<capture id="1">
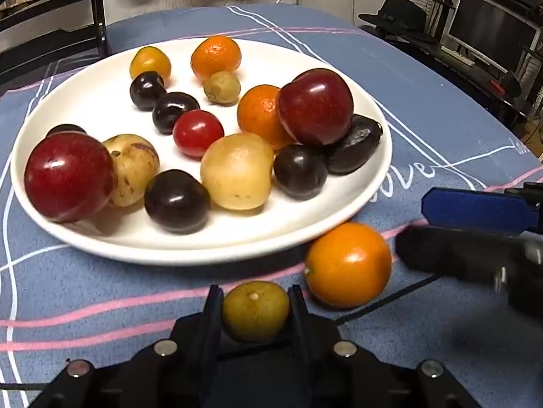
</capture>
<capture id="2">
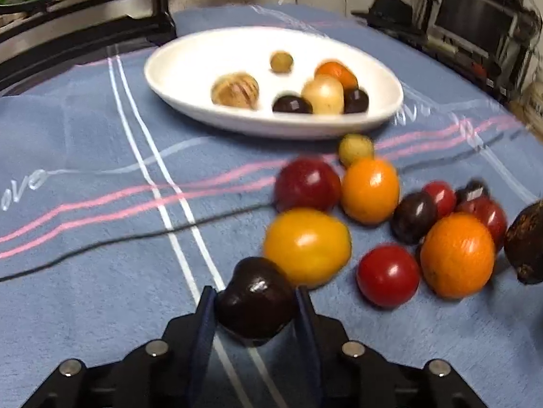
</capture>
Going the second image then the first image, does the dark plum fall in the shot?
no
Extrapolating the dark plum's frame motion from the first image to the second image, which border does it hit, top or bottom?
bottom
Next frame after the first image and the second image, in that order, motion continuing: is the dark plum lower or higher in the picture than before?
lower
